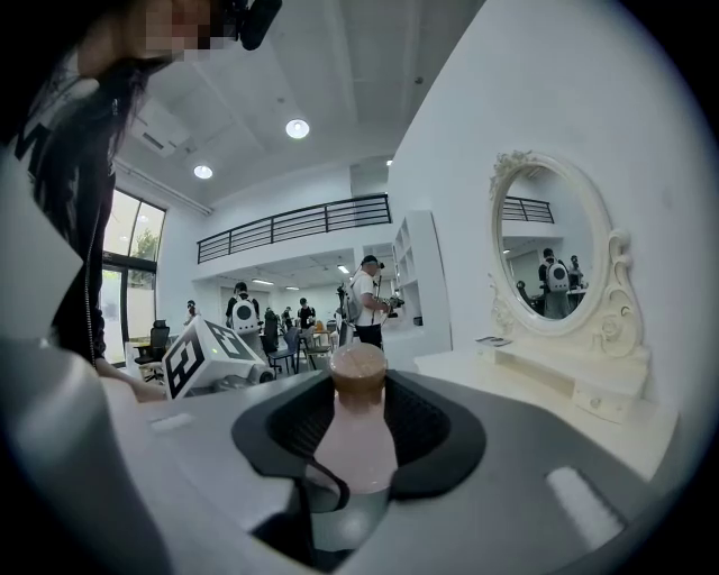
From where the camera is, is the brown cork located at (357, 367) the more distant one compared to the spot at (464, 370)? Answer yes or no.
No
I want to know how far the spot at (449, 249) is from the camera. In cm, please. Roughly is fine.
Roughly 126cm
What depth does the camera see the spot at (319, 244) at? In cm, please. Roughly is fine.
Roughly 398cm
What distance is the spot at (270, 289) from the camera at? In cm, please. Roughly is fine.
Roughly 584cm
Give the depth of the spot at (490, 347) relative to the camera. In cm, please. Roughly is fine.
Roughly 59cm
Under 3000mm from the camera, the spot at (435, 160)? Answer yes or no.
Yes
